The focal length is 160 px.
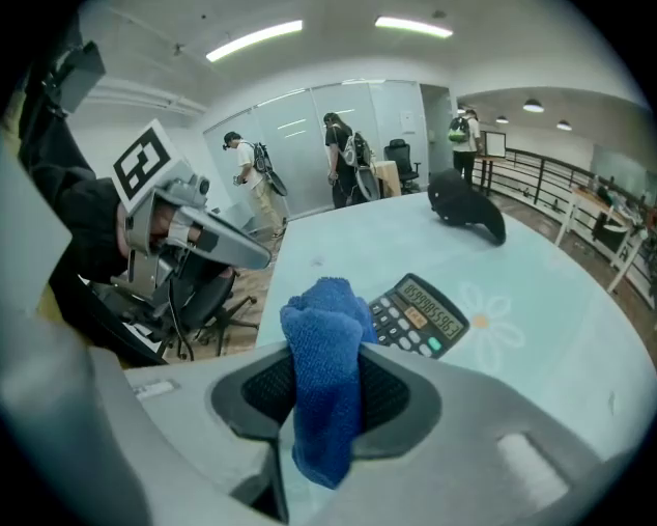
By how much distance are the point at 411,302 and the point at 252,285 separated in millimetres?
1755

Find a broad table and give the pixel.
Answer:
(576, 340)

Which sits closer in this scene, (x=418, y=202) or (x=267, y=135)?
(x=418, y=202)

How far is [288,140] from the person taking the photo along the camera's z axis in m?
2.216

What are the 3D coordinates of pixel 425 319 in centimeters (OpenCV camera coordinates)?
(11.8, 6.8, 16.6)

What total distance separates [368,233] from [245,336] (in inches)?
49.42

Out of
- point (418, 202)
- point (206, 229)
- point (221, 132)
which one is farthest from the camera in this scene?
point (221, 132)

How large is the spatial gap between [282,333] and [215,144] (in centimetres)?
344.9

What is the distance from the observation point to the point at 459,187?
27.0cm

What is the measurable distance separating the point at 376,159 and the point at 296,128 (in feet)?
4.921

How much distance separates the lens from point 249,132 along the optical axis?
2020 mm

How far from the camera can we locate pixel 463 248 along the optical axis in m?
0.281

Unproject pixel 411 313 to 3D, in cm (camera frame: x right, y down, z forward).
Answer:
(10.5, 6.4, 17.8)

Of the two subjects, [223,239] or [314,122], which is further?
[314,122]

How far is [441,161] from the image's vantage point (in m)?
2.946

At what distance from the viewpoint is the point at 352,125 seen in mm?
2175

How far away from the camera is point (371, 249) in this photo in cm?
35.9

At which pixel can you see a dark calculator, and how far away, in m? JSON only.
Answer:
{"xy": [420, 315], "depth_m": 0.171}

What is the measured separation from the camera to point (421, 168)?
8.935ft
